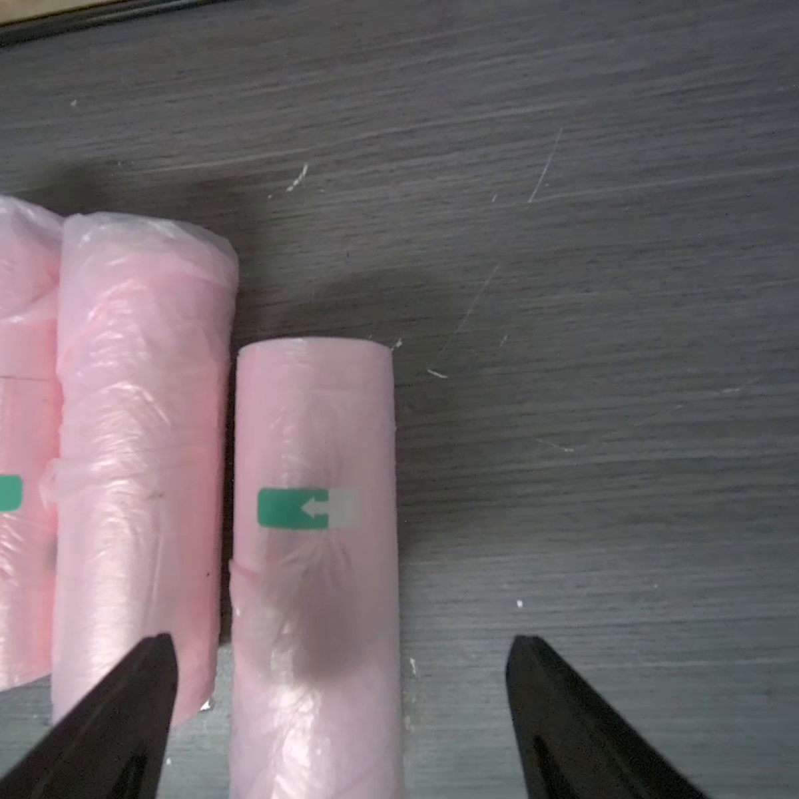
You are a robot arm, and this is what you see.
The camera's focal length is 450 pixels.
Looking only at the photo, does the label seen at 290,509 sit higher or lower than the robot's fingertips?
Higher
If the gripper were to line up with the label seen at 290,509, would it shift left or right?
Left
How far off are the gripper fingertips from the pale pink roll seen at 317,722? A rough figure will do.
3 cm
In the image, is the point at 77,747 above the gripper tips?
No
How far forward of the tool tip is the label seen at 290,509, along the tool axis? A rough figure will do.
3 cm
